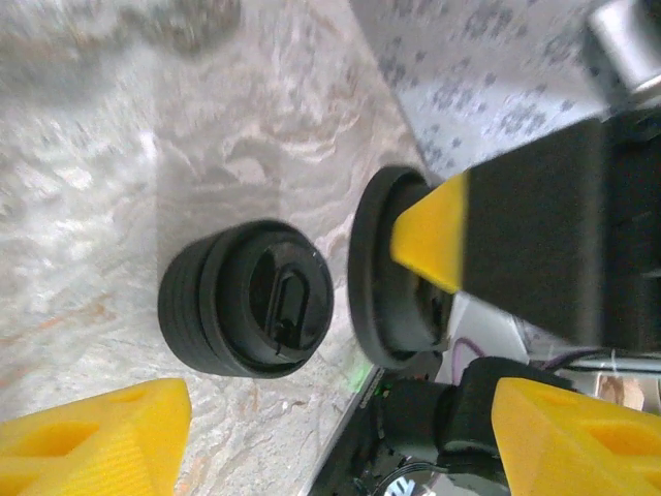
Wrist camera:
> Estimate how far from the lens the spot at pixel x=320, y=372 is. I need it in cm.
32.0
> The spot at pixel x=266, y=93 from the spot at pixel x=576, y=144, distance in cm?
26.1
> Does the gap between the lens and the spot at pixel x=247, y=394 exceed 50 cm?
no
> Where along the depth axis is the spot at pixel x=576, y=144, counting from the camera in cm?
10.1
